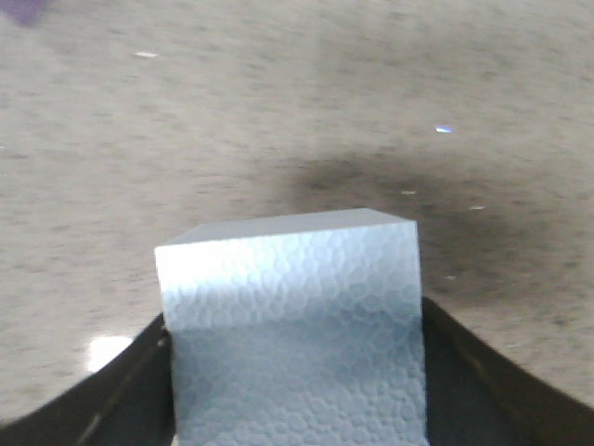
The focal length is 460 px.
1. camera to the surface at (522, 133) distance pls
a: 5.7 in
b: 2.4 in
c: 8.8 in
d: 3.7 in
c: 8.8 in
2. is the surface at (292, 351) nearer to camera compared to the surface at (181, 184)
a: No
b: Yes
b: Yes
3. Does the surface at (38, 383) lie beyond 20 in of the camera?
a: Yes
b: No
b: No
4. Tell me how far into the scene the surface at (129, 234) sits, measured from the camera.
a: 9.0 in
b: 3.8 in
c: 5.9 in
a: 9.0 in
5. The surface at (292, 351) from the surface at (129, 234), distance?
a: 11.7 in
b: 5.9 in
b: 5.9 in
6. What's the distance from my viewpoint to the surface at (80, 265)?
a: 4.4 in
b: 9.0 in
b: 9.0 in
